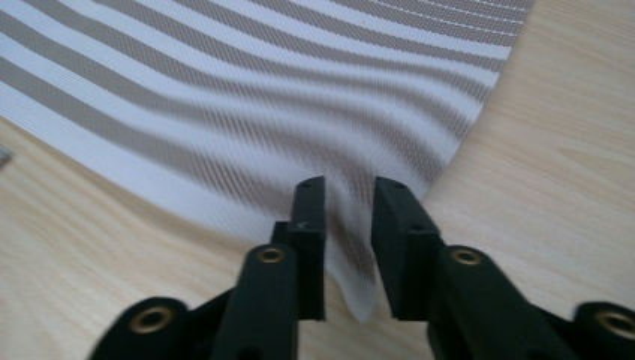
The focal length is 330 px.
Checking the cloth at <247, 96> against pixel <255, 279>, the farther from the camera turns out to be the cloth at <247, 96>.
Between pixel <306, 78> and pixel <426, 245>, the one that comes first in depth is pixel <426, 245>.
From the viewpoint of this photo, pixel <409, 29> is 18.2 cm away.
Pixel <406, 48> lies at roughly 17.7 cm from the camera.
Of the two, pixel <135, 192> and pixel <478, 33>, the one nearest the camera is pixel <135, 192>.
